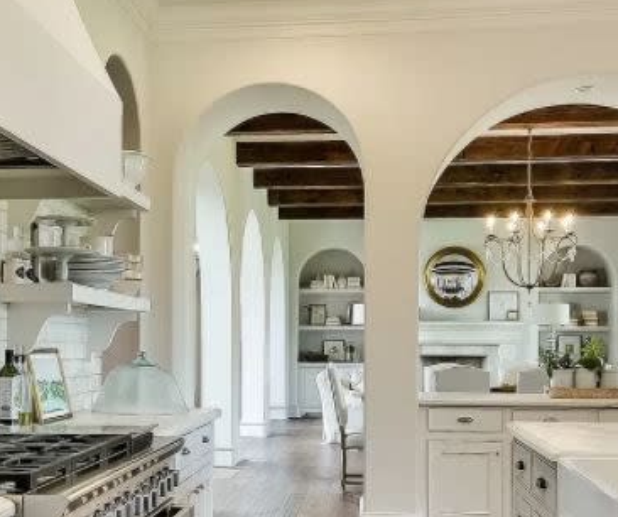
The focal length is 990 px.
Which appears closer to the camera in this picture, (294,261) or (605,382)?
(605,382)

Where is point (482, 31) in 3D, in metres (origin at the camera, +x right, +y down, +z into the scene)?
(0.93, -1.24, 5.74)

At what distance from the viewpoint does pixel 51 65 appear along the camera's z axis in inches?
101

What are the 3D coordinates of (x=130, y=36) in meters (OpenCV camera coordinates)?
(-0.94, -1.16, 5.23)

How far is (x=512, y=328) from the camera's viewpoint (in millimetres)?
14176

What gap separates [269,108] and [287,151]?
113 inches

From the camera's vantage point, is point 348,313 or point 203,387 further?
point 348,313

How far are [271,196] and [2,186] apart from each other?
8551 mm

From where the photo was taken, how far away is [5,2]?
2.21 m

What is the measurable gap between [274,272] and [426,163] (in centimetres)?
788

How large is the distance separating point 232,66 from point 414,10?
104 cm

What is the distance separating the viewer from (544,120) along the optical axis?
8.12m

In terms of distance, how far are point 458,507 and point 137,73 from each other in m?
2.98

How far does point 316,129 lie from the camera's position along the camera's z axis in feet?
25.5

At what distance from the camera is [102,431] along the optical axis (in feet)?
10.2

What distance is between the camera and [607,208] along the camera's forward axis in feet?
41.3

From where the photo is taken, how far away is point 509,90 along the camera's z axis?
569 cm

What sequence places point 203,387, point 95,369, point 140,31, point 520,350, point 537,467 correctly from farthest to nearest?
point 520,350 → point 203,387 → point 140,31 → point 95,369 → point 537,467

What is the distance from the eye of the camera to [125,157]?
3.70 meters

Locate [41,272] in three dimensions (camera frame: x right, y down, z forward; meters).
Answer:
(-0.97, 0.05, 3.51)

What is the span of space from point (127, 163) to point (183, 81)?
2.10 m

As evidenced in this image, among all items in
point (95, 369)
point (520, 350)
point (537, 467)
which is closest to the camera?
point (537, 467)

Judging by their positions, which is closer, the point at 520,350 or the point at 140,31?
the point at 140,31
